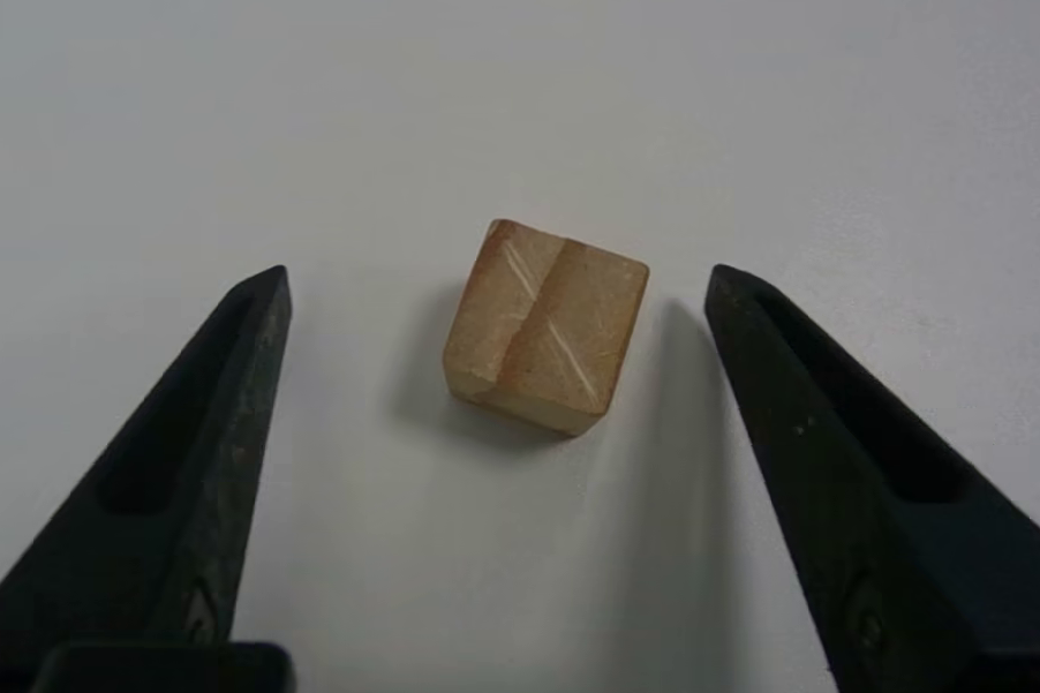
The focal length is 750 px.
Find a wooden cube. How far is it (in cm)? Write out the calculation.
Pixel: (555, 291)
Opposite edges: (461, 301), (623, 355)
Size in pixels = sqrt((623 - 461)^2 + (355 - 301)^2) = 171 px
Actual size: about 2.6 cm
Depth = focal length * actual size / size in pixels = 750 * 2.6 / 171 = 11.4 cm
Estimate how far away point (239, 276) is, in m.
0.147
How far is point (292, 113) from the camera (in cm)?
15.8
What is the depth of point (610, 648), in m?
0.123
